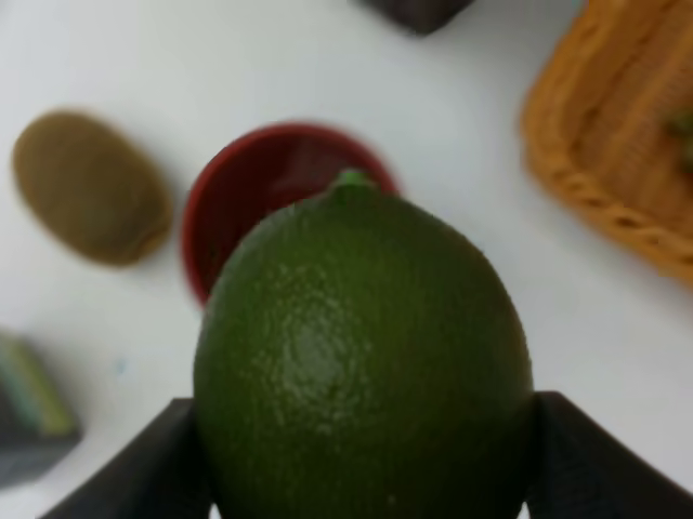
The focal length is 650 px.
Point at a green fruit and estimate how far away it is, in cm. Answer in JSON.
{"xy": [363, 357], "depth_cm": 8.7}
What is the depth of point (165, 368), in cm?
32.0
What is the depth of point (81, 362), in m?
0.320
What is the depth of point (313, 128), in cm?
24.2
